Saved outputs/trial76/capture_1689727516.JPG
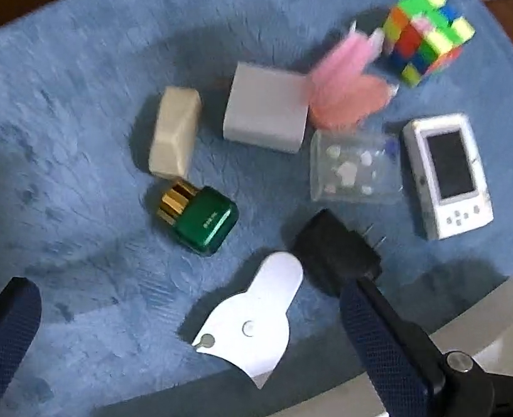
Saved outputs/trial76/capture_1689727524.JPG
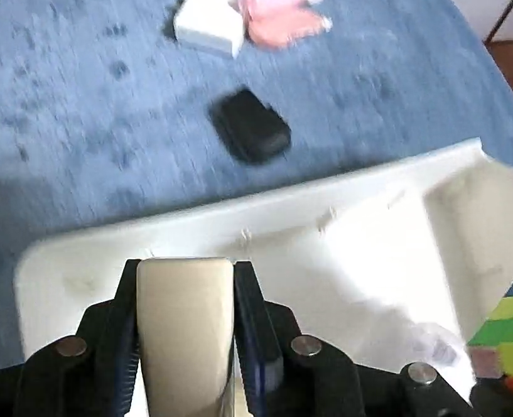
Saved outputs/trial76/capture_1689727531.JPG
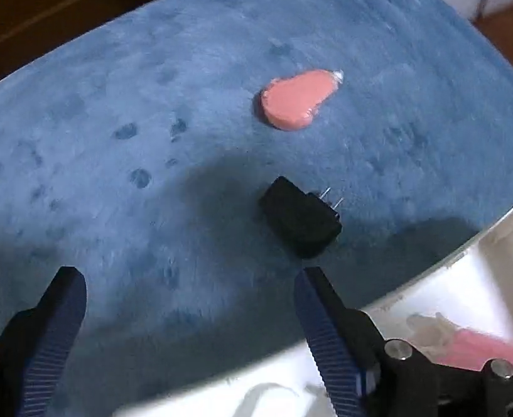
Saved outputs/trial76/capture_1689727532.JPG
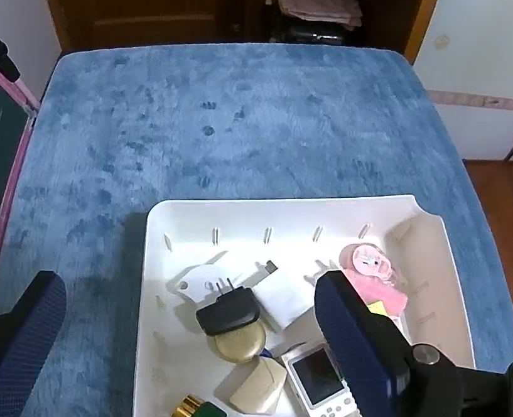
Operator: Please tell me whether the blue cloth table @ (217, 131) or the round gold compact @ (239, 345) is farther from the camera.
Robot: the blue cloth table
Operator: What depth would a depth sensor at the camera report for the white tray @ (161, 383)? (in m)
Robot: about 0.356 m
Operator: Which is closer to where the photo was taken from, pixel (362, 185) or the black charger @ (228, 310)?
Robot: the black charger @ (228, 310)
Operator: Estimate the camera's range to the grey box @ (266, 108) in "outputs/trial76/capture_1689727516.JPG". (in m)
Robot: about 0.255 m
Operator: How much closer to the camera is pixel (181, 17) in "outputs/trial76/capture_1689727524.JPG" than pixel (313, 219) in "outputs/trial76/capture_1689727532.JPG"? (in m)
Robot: 0.121 m
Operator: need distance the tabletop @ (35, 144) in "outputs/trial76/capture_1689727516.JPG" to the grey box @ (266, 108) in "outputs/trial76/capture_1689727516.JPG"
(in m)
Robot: about 0.179 m
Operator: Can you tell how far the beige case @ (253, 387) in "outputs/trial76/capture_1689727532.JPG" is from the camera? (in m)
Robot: about 0.346 m
